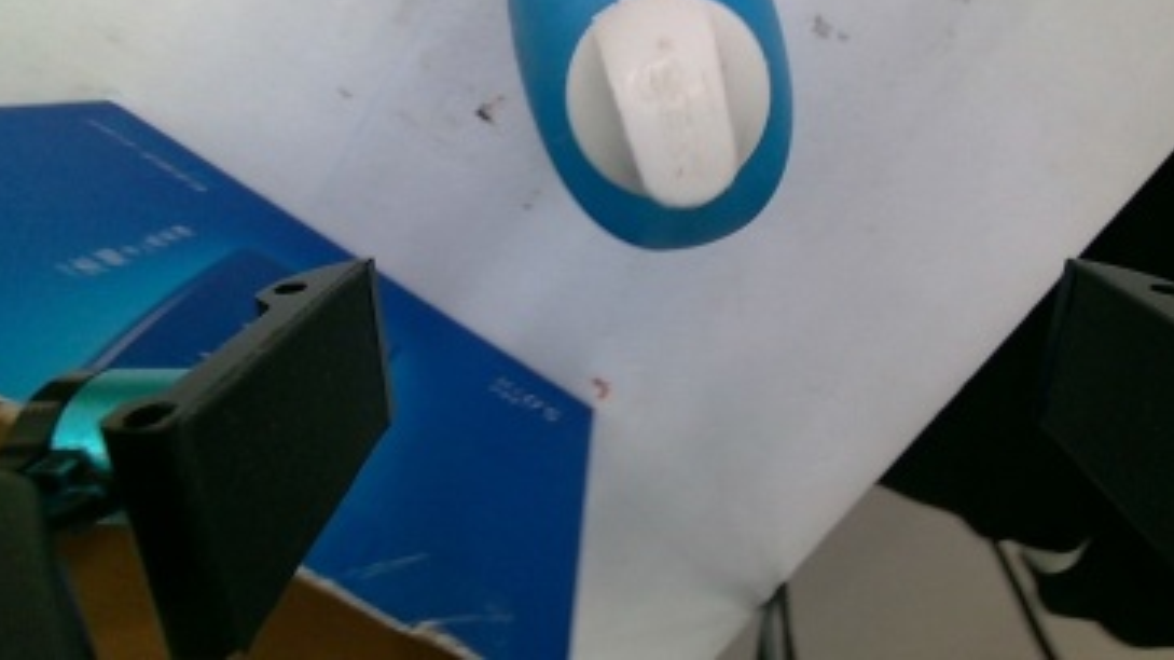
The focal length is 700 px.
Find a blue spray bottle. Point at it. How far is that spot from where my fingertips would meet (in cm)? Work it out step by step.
Where the fingertips would meet: at (714, 311), depth ≈ 11.2 cm
Blue spray bottle: at (648, 37), depth ≈ 10.7 cm
Ahead = object depth - fingertip depth = 10.7 - 11.2 = -0.5 cm
Right of the fingertips ≈ -1.0 cm
Down from the fingertips ≈ -4.2 cm
Distance = √(ahead² + right² + down²) = √((-0.5)² + (-1.0)² + (-4.2)²) = 4.3 cm
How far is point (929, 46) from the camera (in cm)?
29.6
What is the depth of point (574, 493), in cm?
26.6
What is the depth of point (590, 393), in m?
0.335
